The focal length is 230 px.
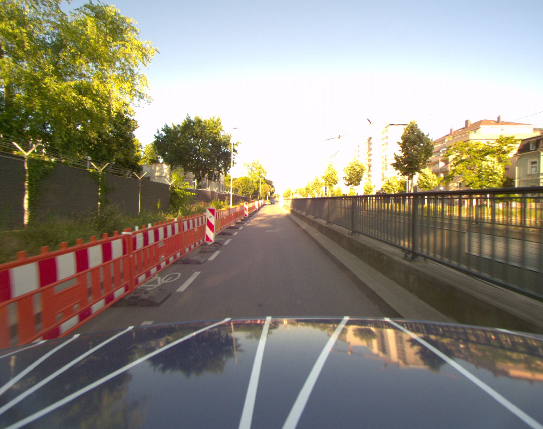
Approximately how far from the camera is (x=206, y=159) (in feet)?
134

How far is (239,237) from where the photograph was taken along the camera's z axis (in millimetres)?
10164

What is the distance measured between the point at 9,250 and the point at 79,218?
2.98m

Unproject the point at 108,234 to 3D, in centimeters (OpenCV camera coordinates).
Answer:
(-540, 64, 758)

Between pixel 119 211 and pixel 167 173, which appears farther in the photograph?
pixel 167 173

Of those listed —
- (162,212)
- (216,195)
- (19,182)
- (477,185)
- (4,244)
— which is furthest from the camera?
(477,185)

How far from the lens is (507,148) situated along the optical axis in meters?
40.5

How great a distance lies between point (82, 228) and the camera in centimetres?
706

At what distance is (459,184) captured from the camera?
5059 centimetres

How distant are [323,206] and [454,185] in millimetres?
58169

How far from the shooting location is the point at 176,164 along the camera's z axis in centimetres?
3750

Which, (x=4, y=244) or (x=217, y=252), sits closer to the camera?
(x=4, y=244)

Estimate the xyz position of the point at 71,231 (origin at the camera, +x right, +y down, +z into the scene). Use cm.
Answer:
(-582, 48, 664)

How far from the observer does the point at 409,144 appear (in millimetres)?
13498

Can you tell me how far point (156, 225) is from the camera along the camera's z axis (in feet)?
33.1

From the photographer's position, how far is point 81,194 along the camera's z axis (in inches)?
296

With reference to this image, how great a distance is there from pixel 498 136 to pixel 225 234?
204 feet

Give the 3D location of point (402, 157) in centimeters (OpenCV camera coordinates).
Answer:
(846, -365, 1469)

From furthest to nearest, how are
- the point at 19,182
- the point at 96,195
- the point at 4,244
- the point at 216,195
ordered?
the point at 216,195 → the point at 96,195 → the point at 19,182 → the point at 4,244

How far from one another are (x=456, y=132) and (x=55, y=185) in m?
72.9

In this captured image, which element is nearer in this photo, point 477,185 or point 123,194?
point 123,194

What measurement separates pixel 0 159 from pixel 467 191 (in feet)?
201

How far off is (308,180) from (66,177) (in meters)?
49.8
